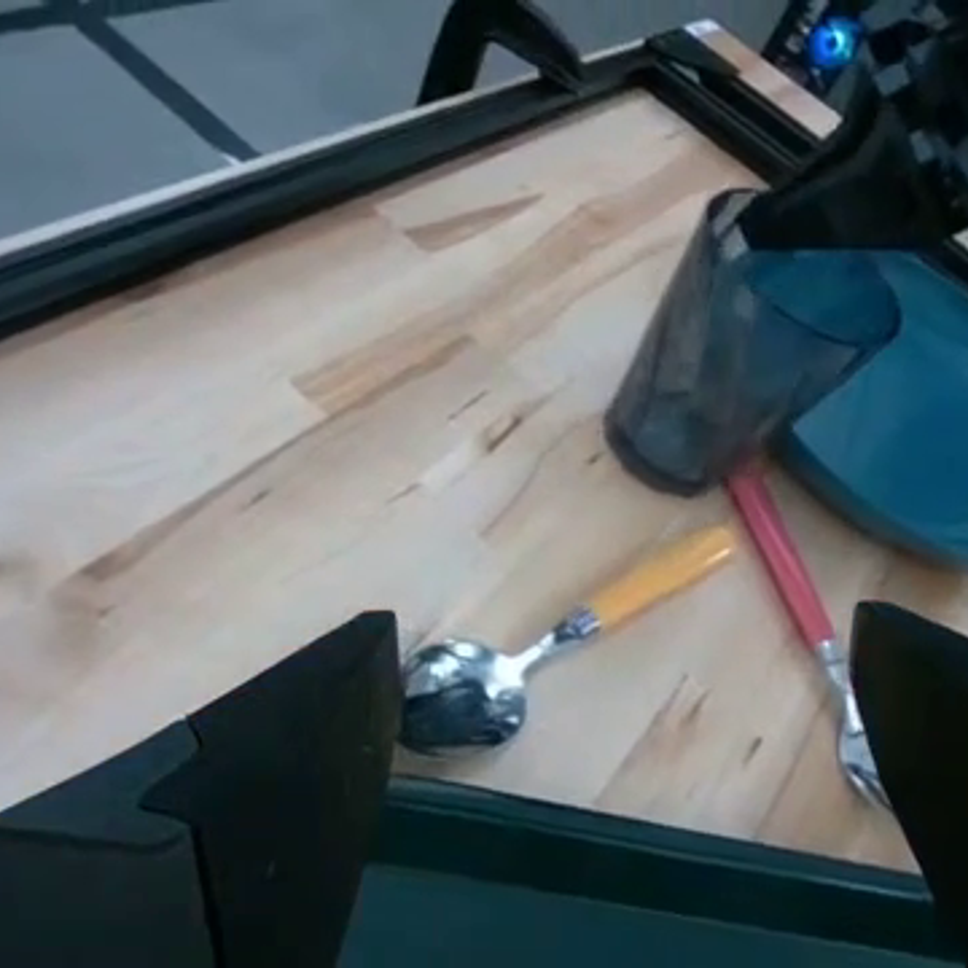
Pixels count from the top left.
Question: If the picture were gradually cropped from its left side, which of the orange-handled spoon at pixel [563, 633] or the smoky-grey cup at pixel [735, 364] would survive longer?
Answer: The smoky-grey cup

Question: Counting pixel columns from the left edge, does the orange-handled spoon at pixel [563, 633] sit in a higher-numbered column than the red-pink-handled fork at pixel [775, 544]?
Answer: No

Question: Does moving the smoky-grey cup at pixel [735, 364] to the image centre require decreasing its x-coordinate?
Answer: Yes

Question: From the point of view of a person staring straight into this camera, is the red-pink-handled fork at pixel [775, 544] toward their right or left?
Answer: Left

